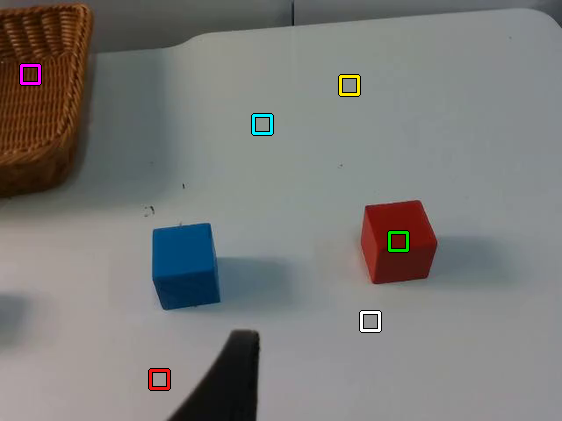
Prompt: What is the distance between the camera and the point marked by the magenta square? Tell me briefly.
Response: 68 centimeters, roughly.

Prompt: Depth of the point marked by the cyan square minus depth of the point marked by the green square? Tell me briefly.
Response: My estimate is 18 centimeters.

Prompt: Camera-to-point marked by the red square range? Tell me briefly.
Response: Its depth is about 41 centimeters.

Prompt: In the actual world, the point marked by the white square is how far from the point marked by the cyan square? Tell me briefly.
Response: I get 28 centimeters.

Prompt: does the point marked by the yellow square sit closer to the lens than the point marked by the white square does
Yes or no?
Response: no

